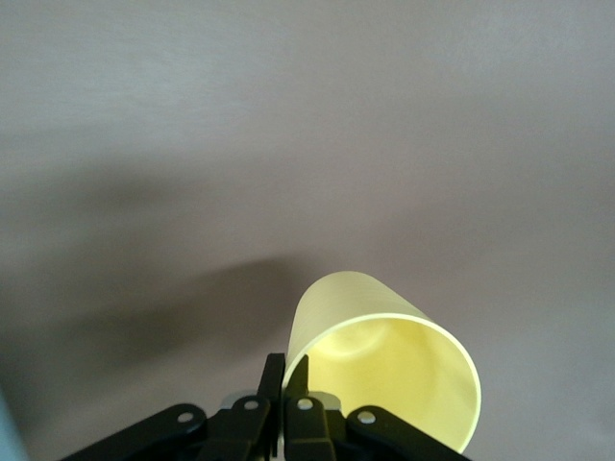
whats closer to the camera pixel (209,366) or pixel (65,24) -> Pixel (65,24).
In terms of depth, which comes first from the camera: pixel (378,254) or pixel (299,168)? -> Pixel (299,168).
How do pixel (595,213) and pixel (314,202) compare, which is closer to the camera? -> Pixel (314,202).
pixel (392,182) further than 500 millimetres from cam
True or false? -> False.
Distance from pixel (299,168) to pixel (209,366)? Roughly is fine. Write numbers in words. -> One hundred sixty-four millimetres.
